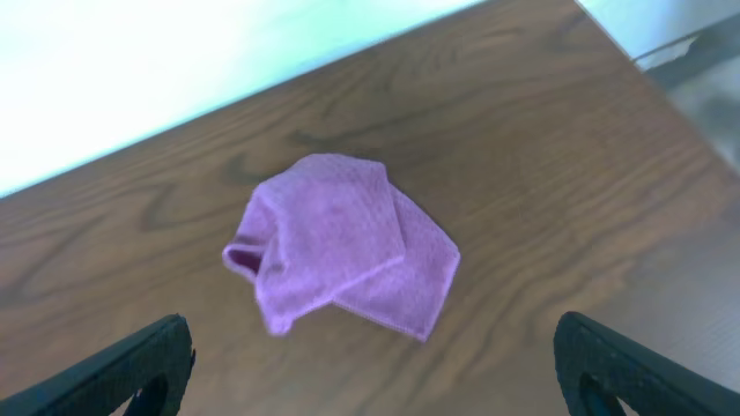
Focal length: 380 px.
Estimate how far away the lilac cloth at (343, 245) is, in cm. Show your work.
Real size ≈ 20.5 cm
Opposite edges: (232, 242), (457, 250)
Apparent size = sqrt((457 - 232)^2 + (250 - 242)^2) = 225 px
Depth = focal length * real size / apparent size = 380 * 20.5 / 225 = 34.6 cm
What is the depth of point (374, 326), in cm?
32.8
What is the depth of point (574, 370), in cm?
8.8
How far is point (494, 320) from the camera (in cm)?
32.7
